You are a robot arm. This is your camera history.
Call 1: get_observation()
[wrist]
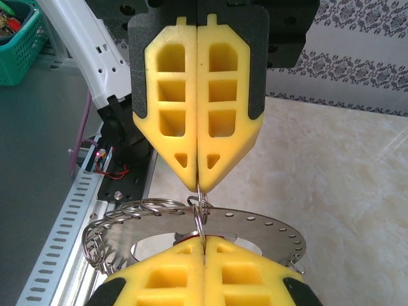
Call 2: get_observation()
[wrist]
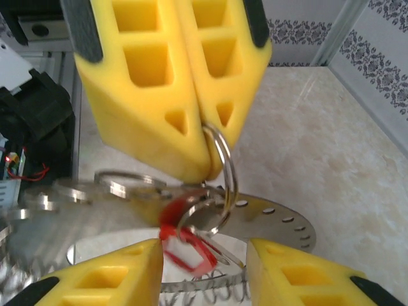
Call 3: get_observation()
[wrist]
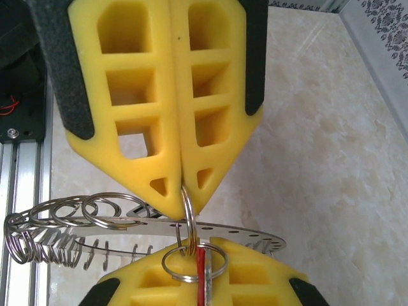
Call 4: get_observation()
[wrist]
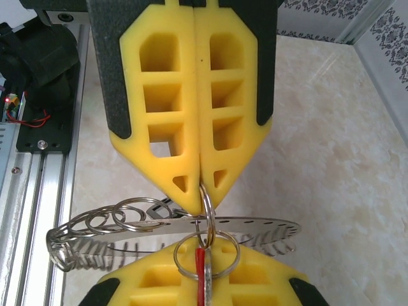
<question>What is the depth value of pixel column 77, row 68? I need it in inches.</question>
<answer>18.0 in</answer>
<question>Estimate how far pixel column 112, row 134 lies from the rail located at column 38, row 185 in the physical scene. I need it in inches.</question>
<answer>14.0 in</answer>
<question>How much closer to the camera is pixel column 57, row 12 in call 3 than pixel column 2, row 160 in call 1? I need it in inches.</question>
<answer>15.2 in</answer>
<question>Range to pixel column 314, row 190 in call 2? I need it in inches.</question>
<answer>18.9 in</answer>
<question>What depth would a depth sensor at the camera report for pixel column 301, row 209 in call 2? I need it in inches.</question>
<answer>17.7 in</answer>
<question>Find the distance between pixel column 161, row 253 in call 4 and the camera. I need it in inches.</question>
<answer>3.0 in</answer>
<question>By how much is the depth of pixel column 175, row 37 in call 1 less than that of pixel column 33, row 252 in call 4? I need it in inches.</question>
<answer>8.8 in</answer>
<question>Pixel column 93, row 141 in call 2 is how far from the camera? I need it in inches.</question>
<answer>18.3 in</answer>
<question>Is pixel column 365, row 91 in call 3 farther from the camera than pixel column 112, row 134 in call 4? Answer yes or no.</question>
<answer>Yes</answer>
